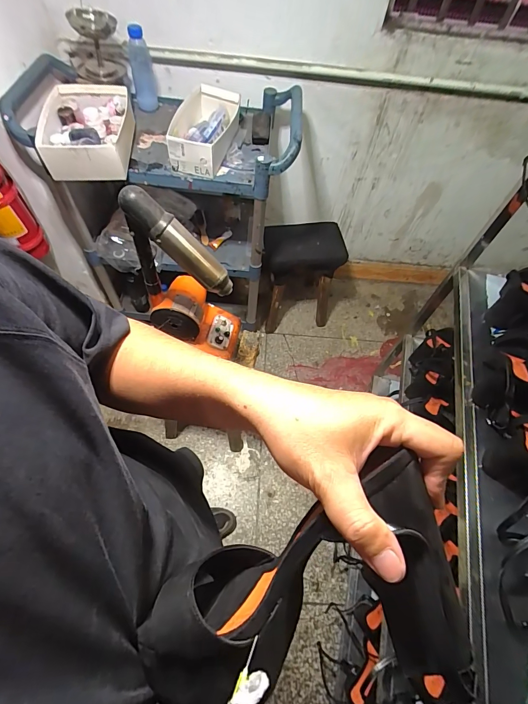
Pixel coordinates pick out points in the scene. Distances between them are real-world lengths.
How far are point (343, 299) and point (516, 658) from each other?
5.041 ft

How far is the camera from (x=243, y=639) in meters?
0.214

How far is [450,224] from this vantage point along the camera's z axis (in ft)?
5.467

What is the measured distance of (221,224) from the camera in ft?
4.692

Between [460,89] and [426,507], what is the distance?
5.038ft

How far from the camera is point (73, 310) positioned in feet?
1.000

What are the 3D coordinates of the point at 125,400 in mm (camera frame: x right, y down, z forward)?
(-138, 48, 339)

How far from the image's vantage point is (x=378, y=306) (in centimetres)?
186.5

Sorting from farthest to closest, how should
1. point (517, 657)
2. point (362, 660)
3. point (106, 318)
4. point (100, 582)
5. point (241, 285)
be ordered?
point (241, 285) > point (362, 660) > point (517, 657) > point (106, 318) > point (100, 582)

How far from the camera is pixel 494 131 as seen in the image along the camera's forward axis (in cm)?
128.5

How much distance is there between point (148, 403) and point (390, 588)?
0.784 feet

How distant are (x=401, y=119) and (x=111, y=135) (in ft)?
3.450

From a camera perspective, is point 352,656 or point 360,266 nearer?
point 352,656

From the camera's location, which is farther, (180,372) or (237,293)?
(237,293)

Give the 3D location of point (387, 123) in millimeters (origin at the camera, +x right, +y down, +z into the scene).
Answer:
(475, -875, 1312)

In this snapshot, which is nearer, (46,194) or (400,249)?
(46,194)

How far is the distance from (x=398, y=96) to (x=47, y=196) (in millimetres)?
1245

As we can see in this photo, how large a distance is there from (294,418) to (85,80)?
48.86 inches

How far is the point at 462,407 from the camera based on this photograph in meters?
0.721

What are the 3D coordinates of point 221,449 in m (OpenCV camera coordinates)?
(-0.173, 0.400, 1.411)

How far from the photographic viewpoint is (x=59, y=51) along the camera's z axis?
1053mm

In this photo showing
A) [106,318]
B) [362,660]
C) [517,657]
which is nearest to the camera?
[106,318]

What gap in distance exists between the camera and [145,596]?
10.15 inches
